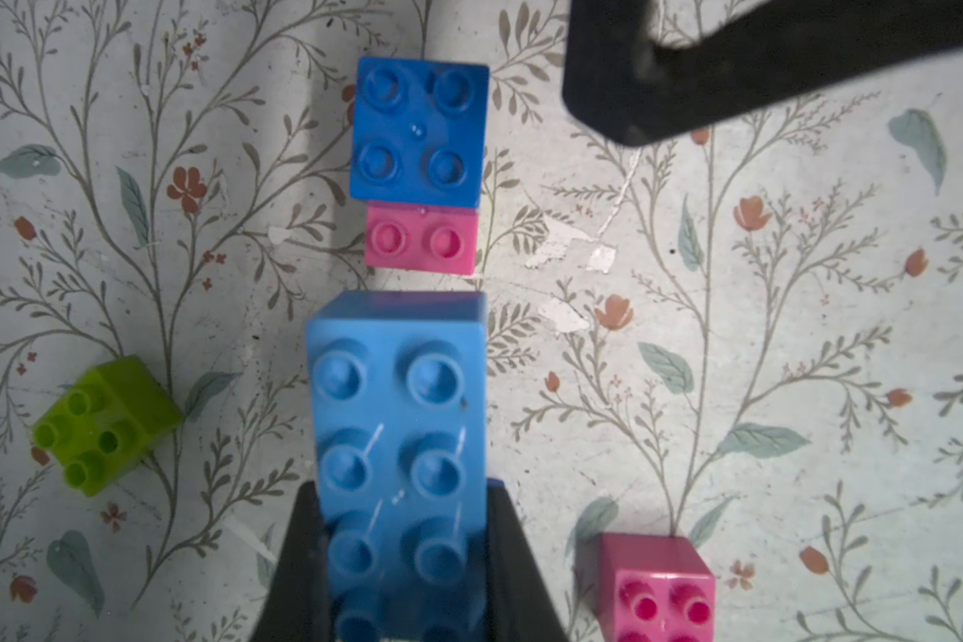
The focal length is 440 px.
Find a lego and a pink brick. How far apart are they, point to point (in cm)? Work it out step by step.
Lego: pixel (105, 423), depth ≈ 15.1 cm
Pink brick: pixel (423, 238), depth ≈ 12.2 cm
Offset in the image plane ≈ 12.7 cm
Depth offset = 15.1 - 12.2 = 2.9 cm
Distance = √(offset in the image plane² + depth offset²) = √(12.7² + 2.9²) = 13.0 cm
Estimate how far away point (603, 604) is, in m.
0.153
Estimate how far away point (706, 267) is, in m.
0.155
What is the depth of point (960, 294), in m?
0.149
